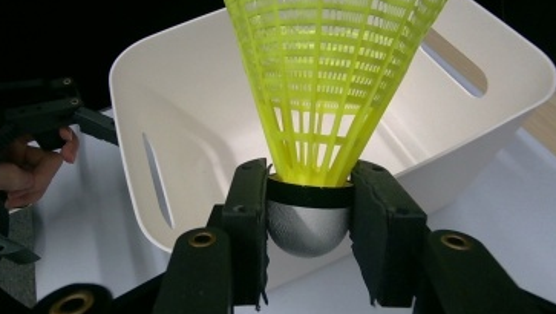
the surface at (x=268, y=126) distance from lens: 8.9cm
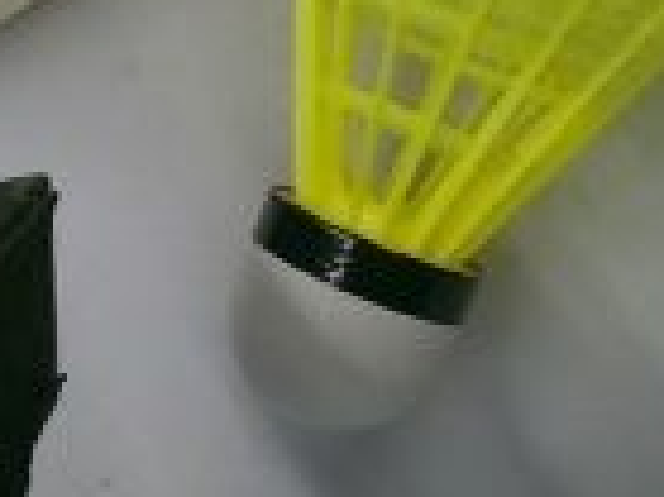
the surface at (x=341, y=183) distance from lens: 11.8cm
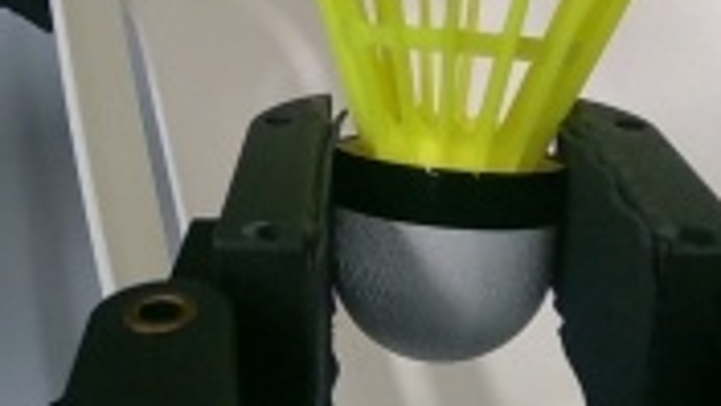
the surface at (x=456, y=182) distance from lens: 9.0cm
